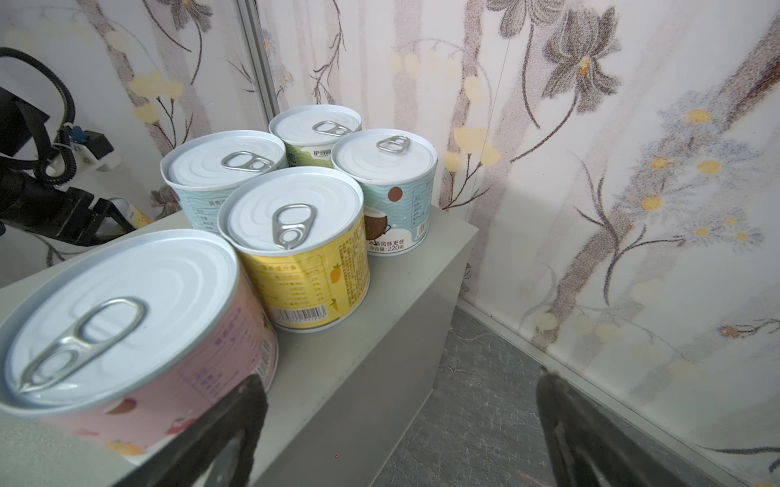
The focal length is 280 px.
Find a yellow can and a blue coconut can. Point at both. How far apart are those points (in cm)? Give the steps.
Yellow can: at (291, 218), depth ≈ 14.6 cm
Blue coconut can: at (388, 158), depth ≈ 19.4 cm
Gap in the image plane ≈ 6.5 cm
Depth gap = 19.4 - 14.6 = 4.8 cm
Straight-line distance = sqrt(gap in the image plane^2 + depth gap^2) = sqrt(6.5^2 + 4.8^2) = 8.1 cm
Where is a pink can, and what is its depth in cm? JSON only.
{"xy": [144, 330], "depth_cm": 9.8}
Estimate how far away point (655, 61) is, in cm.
29.1
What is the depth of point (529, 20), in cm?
34.2
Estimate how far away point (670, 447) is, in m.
0.436
